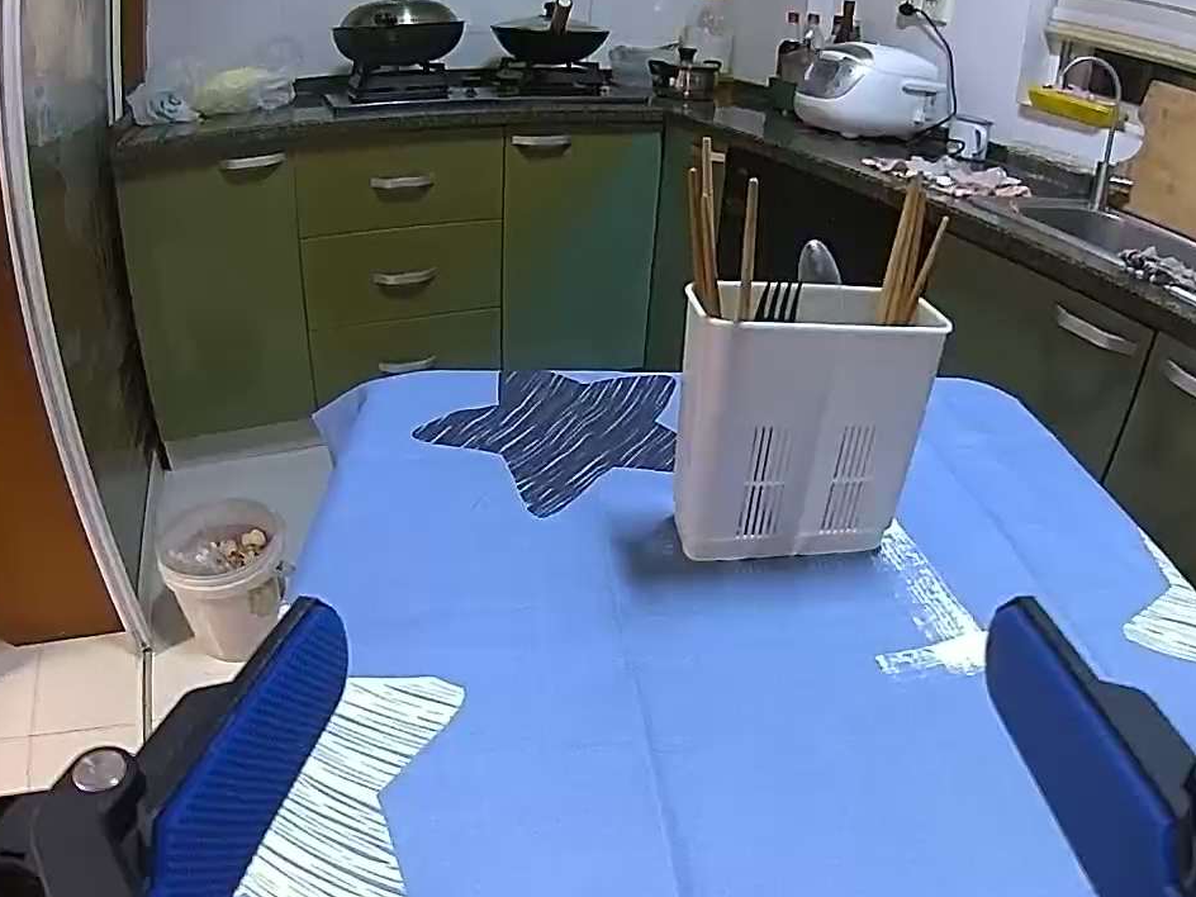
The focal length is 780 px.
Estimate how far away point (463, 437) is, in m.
0.56
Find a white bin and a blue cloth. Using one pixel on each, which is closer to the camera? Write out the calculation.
White bin: at (796, 419), depth ≈ 41.9 cm
Blue cloth: at (739, 888), depth ≈ 26.9 cm
Compare the depths: 26.9 < 41.9
Answer: blue cloth
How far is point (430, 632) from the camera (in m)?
0.39
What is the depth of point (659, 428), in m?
0.60
